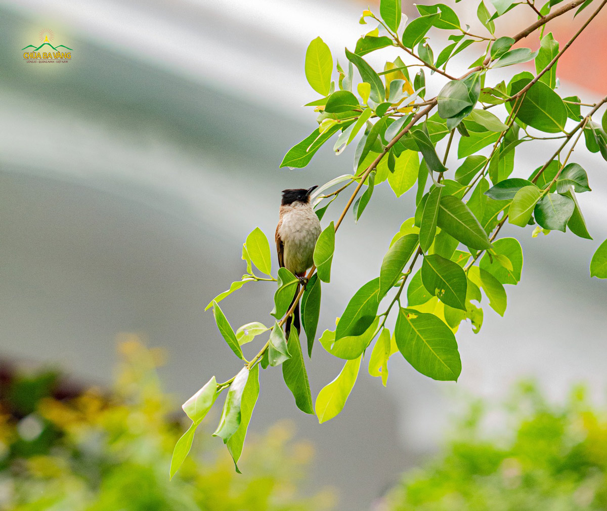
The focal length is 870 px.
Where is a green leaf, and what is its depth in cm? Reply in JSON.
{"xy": [245, 415], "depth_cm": 104.3}
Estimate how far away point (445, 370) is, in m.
1.052
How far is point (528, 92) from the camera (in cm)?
111.3
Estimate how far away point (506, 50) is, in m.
1.088
